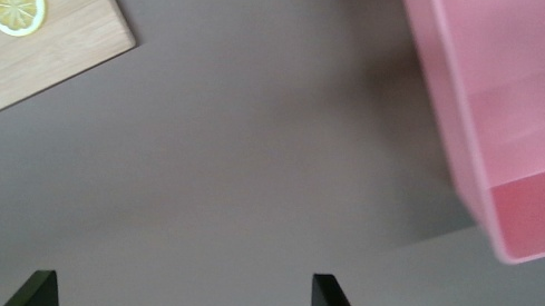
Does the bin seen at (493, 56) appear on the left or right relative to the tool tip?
Right
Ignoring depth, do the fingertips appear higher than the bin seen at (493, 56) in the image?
No
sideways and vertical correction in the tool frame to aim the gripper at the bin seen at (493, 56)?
Right: 27.5 cm, up: 9.7 cm
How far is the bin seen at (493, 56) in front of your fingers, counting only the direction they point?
25.2 cm
